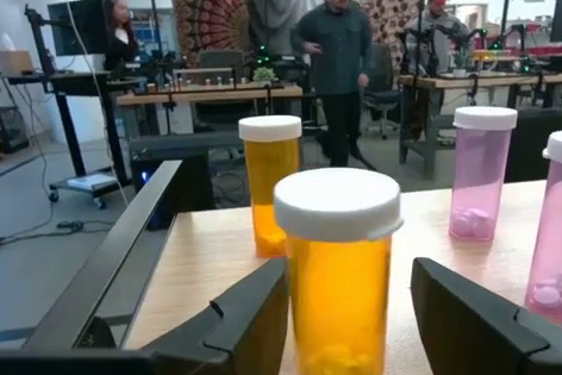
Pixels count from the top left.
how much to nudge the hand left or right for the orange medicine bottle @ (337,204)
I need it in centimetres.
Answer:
Left: 0.7 centimetres
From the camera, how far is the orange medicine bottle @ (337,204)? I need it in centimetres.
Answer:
Approx. 7.9 centimetres
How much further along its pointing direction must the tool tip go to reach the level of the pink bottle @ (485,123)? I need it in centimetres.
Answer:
Approx. 7.4 centimetres
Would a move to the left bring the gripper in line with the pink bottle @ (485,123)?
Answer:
No
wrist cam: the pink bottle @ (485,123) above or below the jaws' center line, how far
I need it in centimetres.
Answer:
Up: 3.3 centimetres
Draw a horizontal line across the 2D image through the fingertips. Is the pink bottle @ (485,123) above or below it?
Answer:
Above
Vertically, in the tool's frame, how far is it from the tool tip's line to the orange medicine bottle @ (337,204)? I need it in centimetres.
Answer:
Up: 2.9 centimetres
